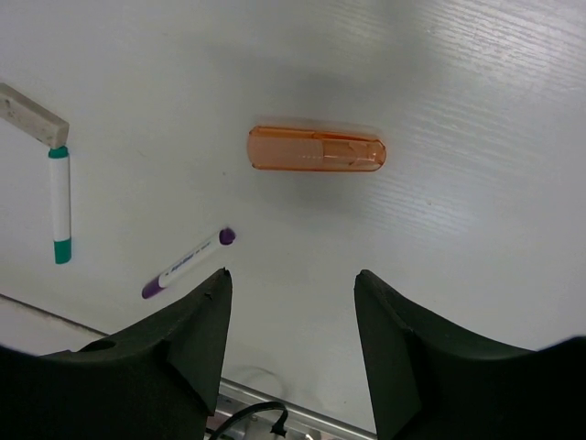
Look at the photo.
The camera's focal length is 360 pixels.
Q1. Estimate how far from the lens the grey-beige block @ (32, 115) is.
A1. 25.3 centimeters

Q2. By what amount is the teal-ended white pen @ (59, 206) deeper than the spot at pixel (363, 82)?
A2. 9.8 centimeters

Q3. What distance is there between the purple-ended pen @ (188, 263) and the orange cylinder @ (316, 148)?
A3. 15.2 centimeters

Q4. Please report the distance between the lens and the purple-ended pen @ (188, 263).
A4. 29.7 centimeters

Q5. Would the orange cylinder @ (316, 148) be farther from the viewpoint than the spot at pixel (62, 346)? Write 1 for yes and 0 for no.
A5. 0

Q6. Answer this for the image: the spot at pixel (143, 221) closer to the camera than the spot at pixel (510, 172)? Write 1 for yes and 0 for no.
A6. 0

